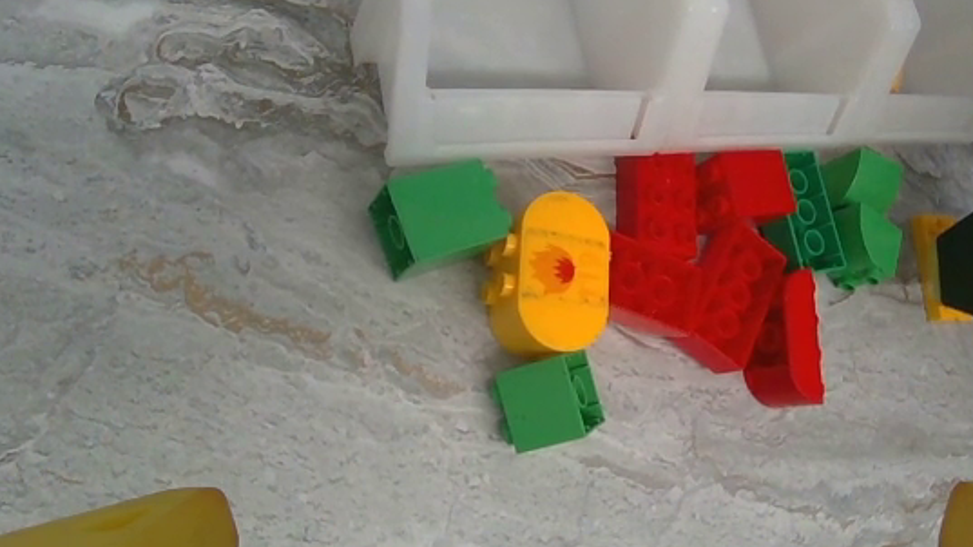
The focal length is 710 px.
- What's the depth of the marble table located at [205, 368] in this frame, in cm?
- Approximately 23.8cm.
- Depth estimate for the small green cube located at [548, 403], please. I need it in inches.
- Roughly 10.5in.
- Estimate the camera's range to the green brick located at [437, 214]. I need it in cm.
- That's 25.5cm.
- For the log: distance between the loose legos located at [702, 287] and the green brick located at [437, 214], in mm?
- Around 124mm, point to point.
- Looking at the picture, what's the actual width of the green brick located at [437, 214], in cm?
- The green brick located at [437, 214]: about 3.4cm.
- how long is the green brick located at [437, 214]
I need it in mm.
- That's around 49mm.
